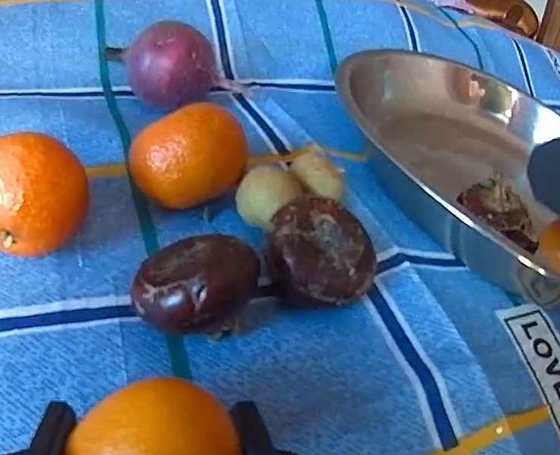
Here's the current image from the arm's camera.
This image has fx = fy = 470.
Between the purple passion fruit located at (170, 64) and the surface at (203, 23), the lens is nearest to the purple passion fruit located at (170, 64).
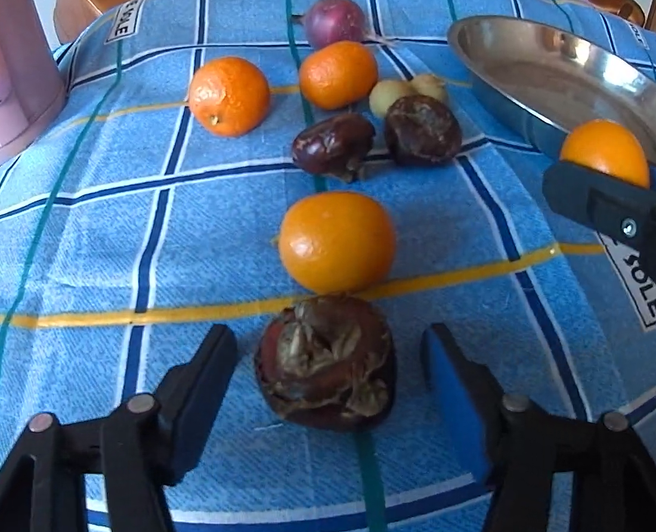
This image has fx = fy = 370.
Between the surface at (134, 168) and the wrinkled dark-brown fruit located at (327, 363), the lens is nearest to the wrinkled dark-brown fruit located at (327, 363).
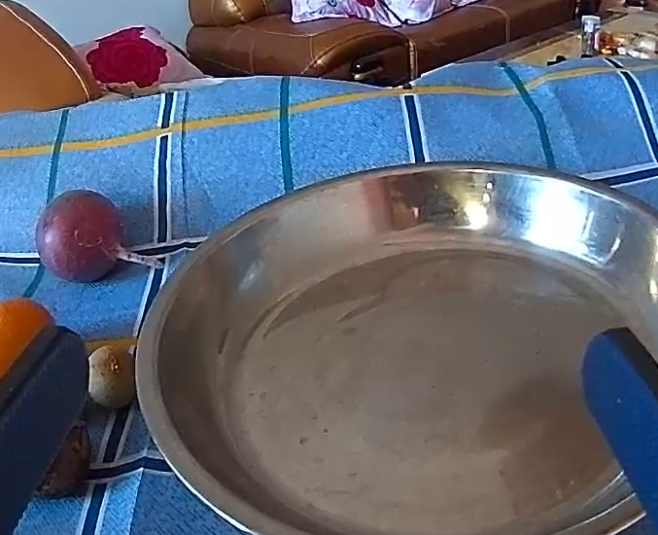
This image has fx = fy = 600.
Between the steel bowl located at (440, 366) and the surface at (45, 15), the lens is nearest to the steel bowl located at (440, 366).
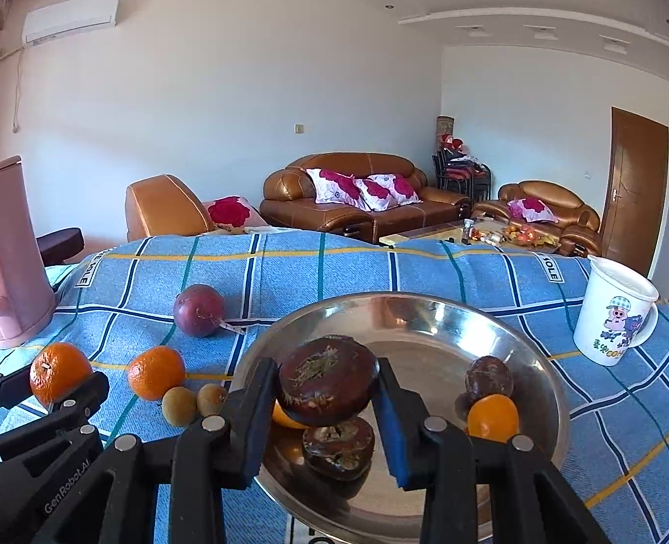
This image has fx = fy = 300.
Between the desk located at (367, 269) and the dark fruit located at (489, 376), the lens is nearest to the dark fruit.
